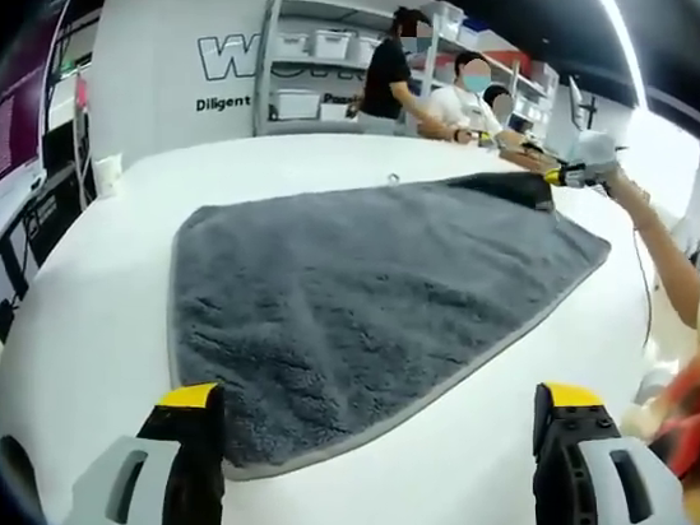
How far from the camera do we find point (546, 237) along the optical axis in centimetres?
35.2

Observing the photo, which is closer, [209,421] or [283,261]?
[209,421]

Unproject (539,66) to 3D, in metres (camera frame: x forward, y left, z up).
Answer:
(2.922, -3.223, 3.562)

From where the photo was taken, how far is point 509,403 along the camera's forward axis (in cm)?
13.4

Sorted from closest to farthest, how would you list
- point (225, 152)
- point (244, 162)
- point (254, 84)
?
point (244, 162) < point (225, 152) < point (254, 84)

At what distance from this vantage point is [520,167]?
1.074 metres

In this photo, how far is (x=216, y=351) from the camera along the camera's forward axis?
0.148m

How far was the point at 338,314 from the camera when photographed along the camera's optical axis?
0.617ft

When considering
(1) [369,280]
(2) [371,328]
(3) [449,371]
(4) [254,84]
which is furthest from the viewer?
(4) [254,84]

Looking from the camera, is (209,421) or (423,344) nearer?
(209,421)

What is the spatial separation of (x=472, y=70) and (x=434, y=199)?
5.005 feet

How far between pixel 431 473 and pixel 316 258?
19.7 centimetres

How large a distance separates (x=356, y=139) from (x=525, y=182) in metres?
0.658

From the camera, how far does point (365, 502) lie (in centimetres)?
9.0

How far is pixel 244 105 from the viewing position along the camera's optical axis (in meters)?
2.132

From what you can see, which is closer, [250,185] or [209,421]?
[209,421]

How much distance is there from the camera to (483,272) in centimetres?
25.1

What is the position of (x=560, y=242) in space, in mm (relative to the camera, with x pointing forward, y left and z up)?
(343, -341, 36)

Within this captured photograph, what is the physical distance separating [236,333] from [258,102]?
2.649 metres

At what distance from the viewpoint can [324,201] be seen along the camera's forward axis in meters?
0.368

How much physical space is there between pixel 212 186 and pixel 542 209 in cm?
66.7

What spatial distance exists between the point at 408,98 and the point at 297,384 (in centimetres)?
165.7

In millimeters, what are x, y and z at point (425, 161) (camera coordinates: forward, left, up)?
(718, -211, 294)
